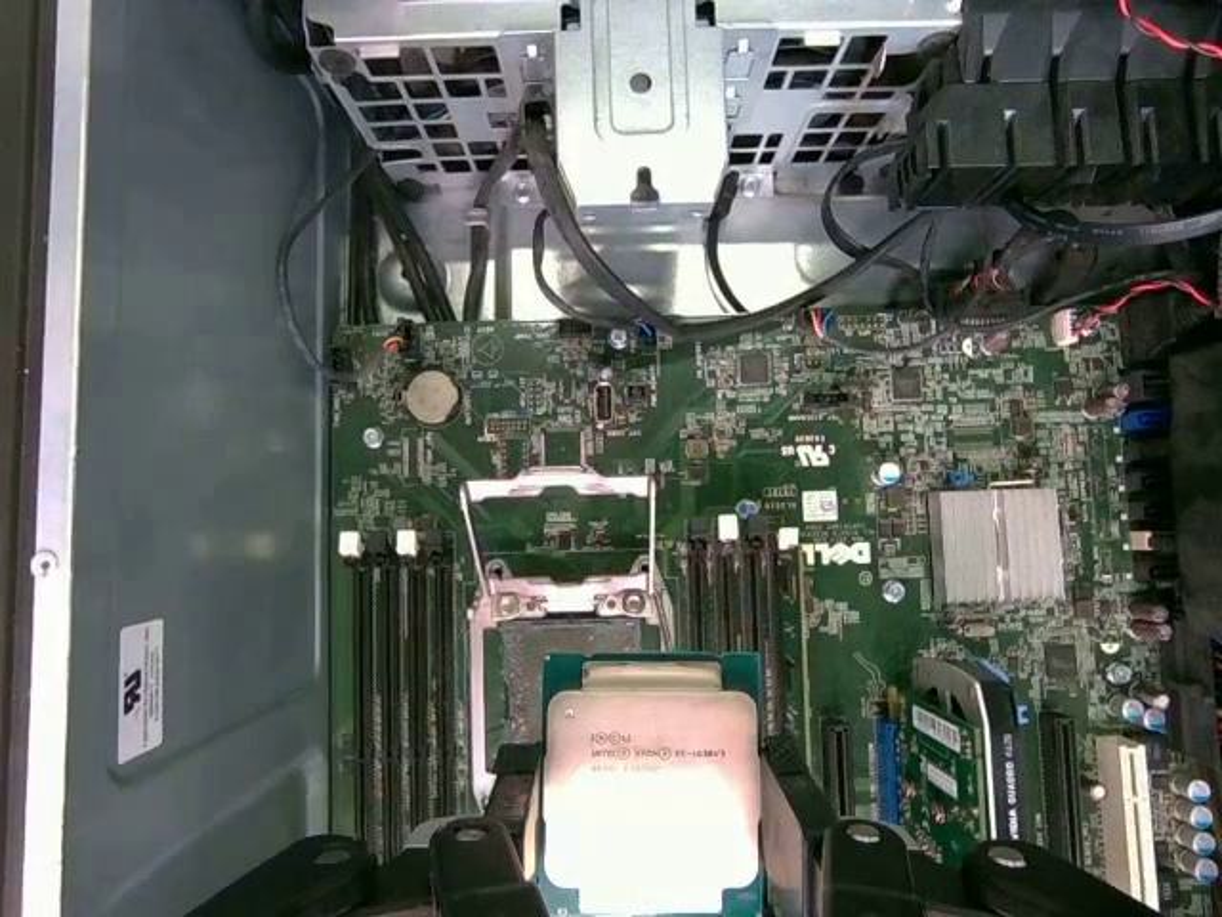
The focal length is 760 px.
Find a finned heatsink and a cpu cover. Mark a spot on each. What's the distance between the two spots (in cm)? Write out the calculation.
Finned heatsink: at (997, 543), depth ≈ 27.5 cm
Cpu cover: at (560, 486), depth ≈ 28.7 cm
Offset across the image ≈ 16.2 cm
Depth offset = 28.7 − 27.5 = 1.2 cm
Straight-line distance = √(offset across the image² + depth offset²) = √(16.2² + 1.2²) = 16.2 cm
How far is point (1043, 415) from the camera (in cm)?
28.8
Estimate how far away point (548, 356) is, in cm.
29.1
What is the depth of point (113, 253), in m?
0.156
